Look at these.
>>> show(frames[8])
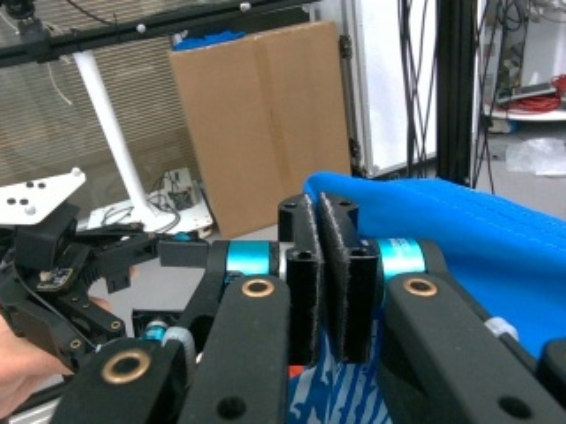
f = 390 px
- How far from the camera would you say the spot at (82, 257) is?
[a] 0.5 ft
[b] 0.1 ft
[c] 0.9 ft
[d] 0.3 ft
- c
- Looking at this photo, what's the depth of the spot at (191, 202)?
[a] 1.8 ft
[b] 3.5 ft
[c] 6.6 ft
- c
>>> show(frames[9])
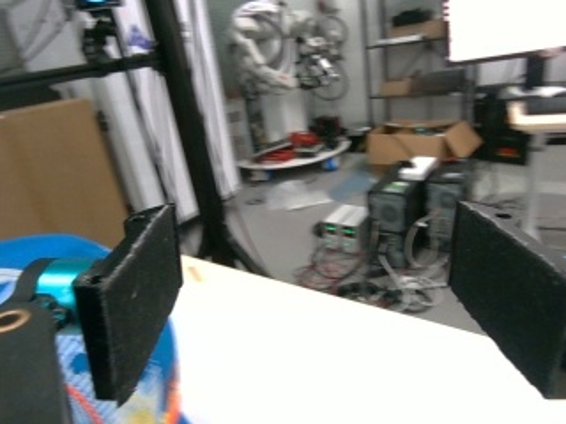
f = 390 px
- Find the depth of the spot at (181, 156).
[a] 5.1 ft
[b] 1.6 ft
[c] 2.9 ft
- a
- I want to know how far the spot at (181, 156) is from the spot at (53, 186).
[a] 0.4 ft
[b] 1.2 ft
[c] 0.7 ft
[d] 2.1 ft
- d
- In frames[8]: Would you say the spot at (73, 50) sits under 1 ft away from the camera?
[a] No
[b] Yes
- a
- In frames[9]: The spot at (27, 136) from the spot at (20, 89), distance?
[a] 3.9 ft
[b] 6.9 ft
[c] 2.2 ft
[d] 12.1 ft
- c
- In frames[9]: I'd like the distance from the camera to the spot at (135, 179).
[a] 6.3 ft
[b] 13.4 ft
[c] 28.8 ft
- a
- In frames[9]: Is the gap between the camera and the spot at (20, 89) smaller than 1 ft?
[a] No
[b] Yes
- a
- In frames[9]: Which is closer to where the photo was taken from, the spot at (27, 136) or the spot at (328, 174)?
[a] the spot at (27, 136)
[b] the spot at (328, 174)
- a
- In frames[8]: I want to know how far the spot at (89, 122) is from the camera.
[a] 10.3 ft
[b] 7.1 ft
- b
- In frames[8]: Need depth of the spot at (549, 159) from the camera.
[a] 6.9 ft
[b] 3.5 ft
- a
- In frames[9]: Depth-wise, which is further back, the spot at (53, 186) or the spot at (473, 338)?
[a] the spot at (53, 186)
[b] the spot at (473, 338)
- a
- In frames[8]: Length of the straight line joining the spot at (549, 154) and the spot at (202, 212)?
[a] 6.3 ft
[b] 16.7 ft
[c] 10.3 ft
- a
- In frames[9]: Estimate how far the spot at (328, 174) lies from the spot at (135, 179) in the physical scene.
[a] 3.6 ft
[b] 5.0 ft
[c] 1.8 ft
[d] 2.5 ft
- b
